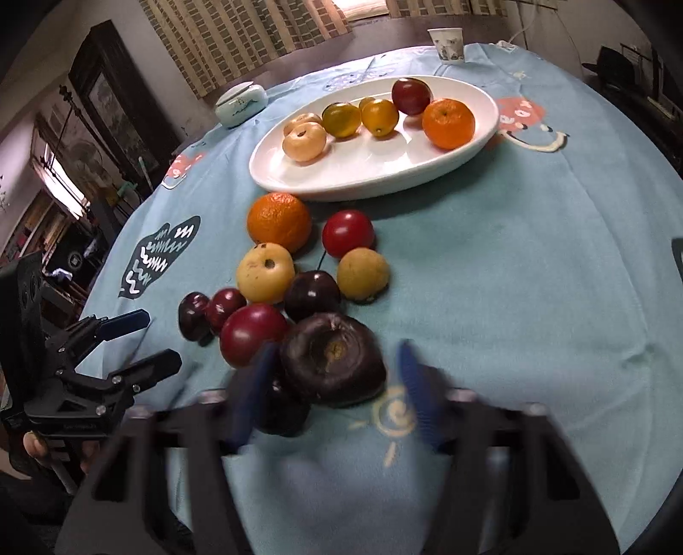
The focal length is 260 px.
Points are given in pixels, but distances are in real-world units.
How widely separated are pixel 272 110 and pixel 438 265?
0.532 meters

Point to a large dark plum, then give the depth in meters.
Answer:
[333, 364], 0.106 meters

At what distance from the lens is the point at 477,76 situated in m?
0.279

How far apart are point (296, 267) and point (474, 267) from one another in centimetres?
11.4

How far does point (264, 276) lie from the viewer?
143 millimetres

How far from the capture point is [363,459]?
96mm

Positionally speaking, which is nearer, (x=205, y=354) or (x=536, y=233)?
(x=536, y=233)

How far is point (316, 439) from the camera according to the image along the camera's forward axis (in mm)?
108

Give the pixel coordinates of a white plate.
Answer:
(350,179)

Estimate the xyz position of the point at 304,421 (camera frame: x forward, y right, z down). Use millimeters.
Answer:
(113, -16, 69)

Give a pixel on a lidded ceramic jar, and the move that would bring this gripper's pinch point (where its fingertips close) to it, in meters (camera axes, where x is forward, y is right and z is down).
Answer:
(240,104), offset (0.350, -0.225, -0.441)

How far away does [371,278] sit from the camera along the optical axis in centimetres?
13.2

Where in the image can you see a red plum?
(252, 334)

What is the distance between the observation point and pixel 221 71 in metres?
0.890

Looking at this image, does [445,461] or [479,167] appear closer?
[445,461]

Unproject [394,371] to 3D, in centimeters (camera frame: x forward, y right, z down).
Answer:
(11.8, 2.7, 4.4)

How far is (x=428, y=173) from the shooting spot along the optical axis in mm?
151

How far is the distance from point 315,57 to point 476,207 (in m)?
1.234

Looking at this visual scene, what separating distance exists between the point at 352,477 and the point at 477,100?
1.027ft

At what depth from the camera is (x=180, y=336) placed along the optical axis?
0.599 ft

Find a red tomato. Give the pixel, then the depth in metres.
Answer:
[348,234], 0.149 metres

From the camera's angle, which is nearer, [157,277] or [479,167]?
[479,167]

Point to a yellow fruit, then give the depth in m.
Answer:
(265,272), 0.144 m
